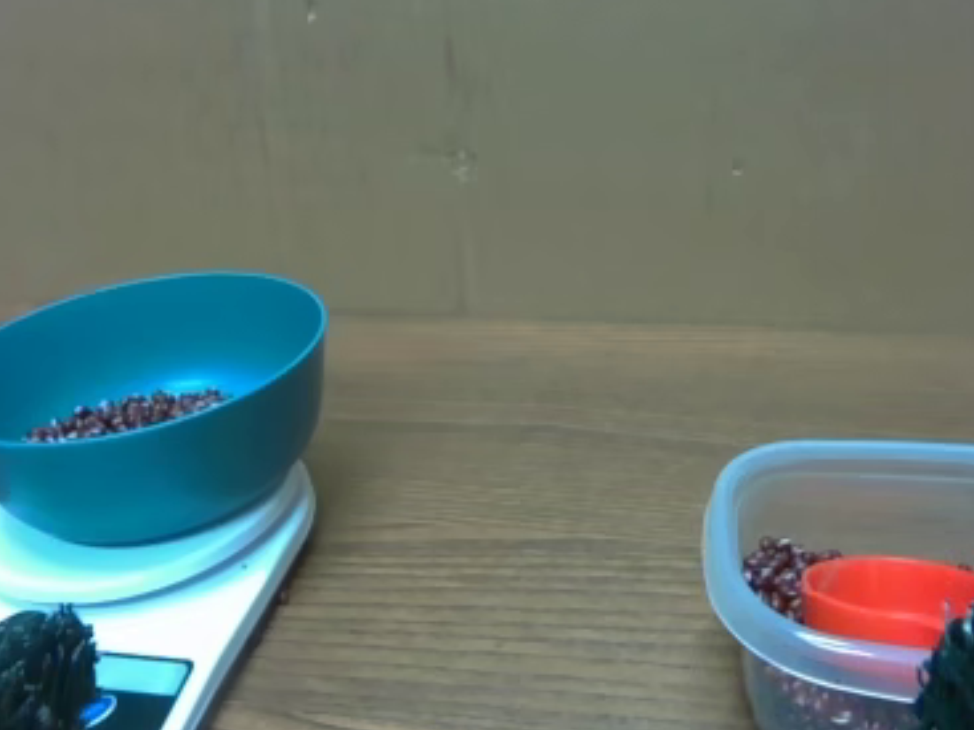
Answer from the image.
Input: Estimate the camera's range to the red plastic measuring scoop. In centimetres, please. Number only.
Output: 31
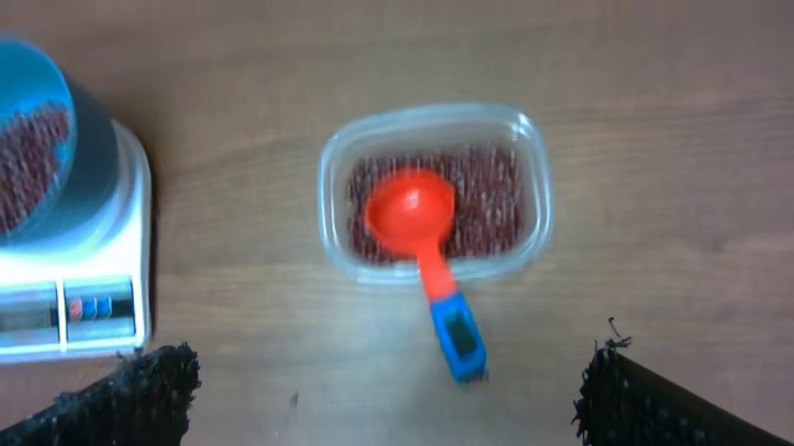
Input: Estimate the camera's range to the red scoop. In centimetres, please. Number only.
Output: 31
